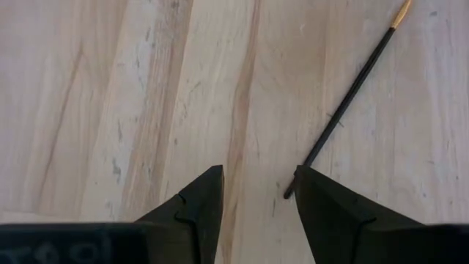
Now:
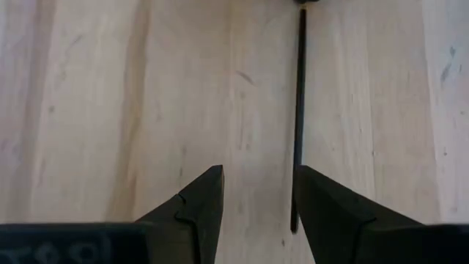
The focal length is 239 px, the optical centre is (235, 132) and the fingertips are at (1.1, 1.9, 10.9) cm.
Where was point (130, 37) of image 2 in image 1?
[237, 84]
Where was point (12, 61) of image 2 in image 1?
[151, 103]
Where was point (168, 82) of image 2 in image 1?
[267, 122]
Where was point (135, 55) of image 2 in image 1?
[241, 98]
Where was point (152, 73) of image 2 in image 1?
[254, 114]
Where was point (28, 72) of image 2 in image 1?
[161, 111]
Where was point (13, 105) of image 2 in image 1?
[150, 137]
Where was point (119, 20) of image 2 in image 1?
[230, 69]
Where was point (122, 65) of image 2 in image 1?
[230, 107]
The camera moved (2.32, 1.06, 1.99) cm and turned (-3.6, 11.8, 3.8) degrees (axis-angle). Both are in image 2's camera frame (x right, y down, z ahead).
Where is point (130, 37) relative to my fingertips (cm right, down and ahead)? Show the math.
In image 1: (237, 84)
Lens distortion: small
Without the rotation = (237, 84) rotated by (3.6, -11.8, -3.8) degrees = (183, 69)
Disparity in x = 183 − 130 = 53 px
Pixels from centre = 183 − 235 = -52 px
Depth = (focal length × move right − pixels from centre × move ahead) ÷ disparity = (239 × 2.32 − (-52) × 1.99) ÷ 53 = (554.48 − (-103.48)) ÷ 53 = 657.96 ÷ 53 = 12.4 cm
Right of the camera = (x − centre x) × depth ÷ focal length = (130 − 235) × 12.4 ÷ 239 = -5.4 cm
Down from the camera = (y − centre y) × depth ÷ focal length = (37 − 132) × 12.4 ÷ 239 = -4.9 cm
Offset = (right, down, depth) − fingertips = (-5.4, -4.9, 12.4) − (1.1, 1.9, 10.9) = (-6.5, -6.8, 1.5) cm
Between the fingers? no
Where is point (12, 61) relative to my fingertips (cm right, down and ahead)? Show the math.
In image 1: (151, 103)
Lens distortion: small
Without the rotation = (151, 103) rotated by (3.6, -11.8, -3.8) degrees = (87, 92)
Disparity in x = 87 − 12 = 75 px
Pixels from centre = 87 − 235 = -148 px
Depth = (focal length × move right − pixels from centre × move ahead) ÷ disparity = (239 × 2.32 − (-148) × 1.99) ÷ 75 = (554.48 − (-294.52)) ÷ 75 = 849 ÷ 75 = 11.3 cm
Right of the camera ≈ -10.7 cm
Down from the camera ≈ -3.4 cm
Offset = (right, down, depth) − fingertips = (-10.7, -3.4, 11.3) − (1.1, 1.9, 10.9) = (-11.8, -5.3, 0.4) cm
Between the fingers? no
